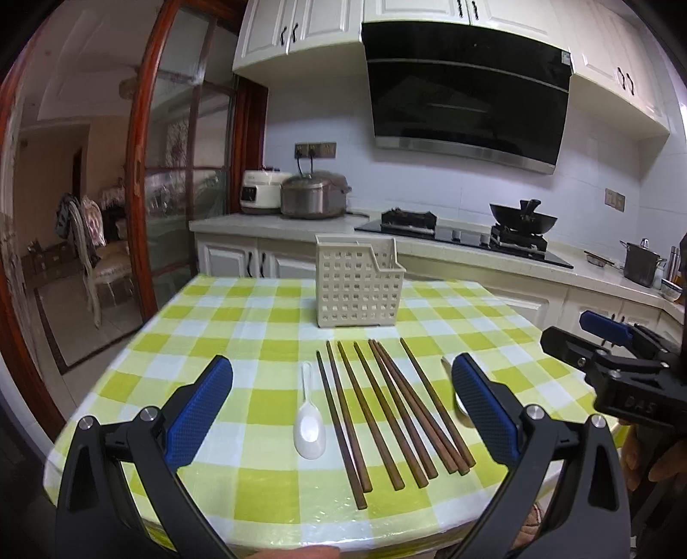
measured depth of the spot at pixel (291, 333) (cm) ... 42.9
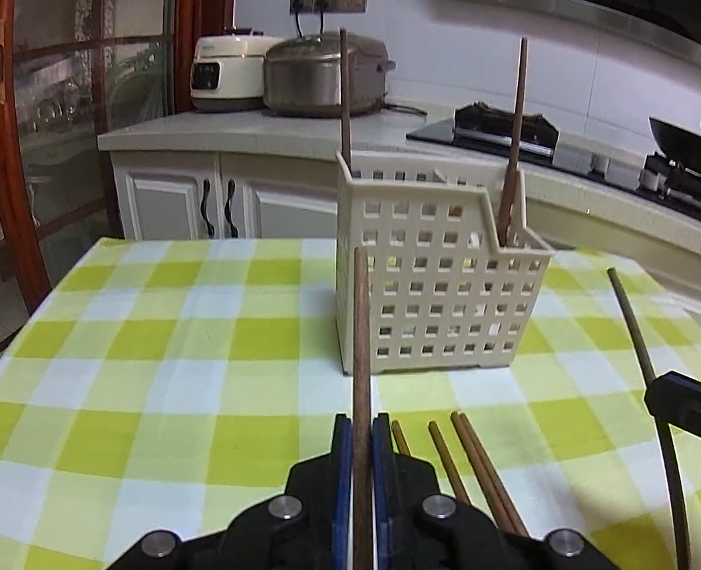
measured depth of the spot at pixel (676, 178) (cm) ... 62.3
